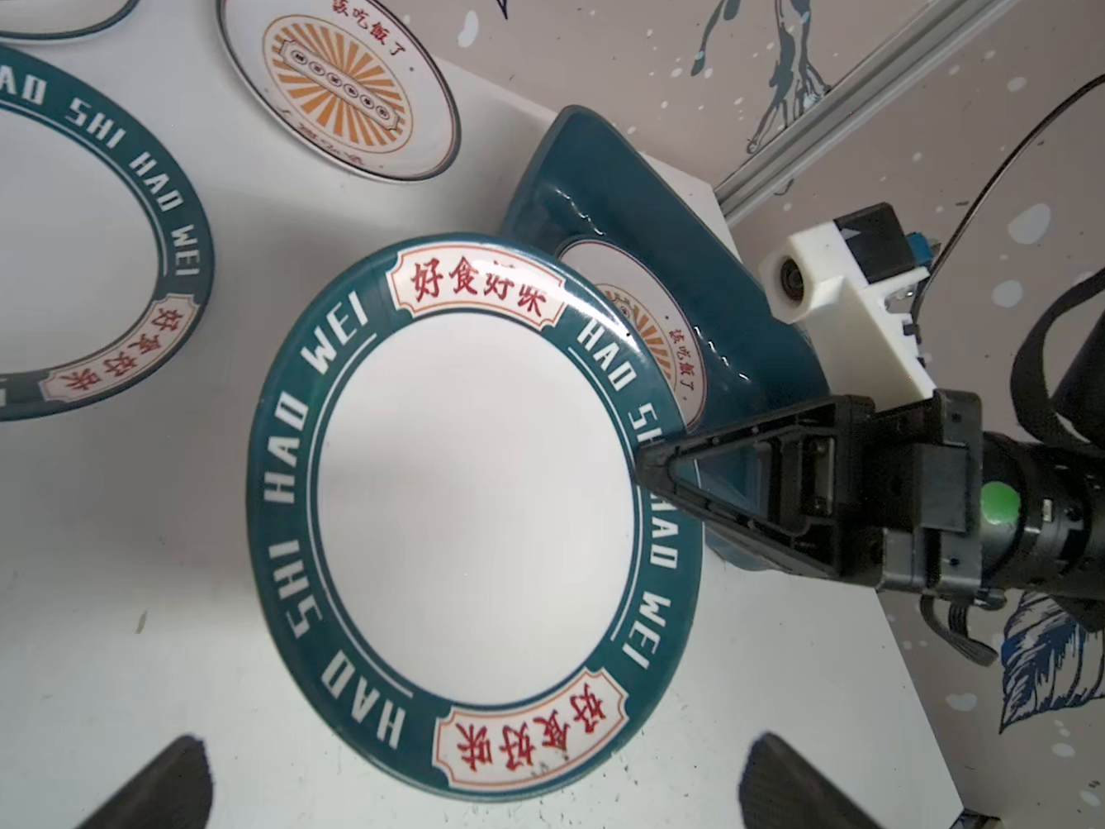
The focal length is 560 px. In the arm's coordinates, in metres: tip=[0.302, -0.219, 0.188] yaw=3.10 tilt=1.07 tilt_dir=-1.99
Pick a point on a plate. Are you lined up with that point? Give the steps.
Plate: at (478, 577)
Spot straight below the gripper: (224, 765)
Offset right in the picture ≈ 0.052 m
Offset up in the picture ≈ 0.054 m
Picture right, in the arm's axes = (cos(yaw), sin(yaw)) = (cos(3.10), sin(3.10)) = (-0.999, 0.042)
Picture up, in the arm's axes = (-sin(yaw), cos(yaw)) = (-0.042, -0.999)
Move = offset right × picture right + offset up × picture up = 0.052 × (-0.999, 0.042) + 0.054 × (-0.042, -0.999) = (-0.054, -0.052) m
Goal = tip + move = (0.302, -0.219) + (-0.054, -0.052) = (0.248, -0.271) m
Distance to move = √((-0.054)² + (-0.052)²) = 0.075 m
Lined up (within 0.02 m)? 0.075 ≥ 0.02, so no
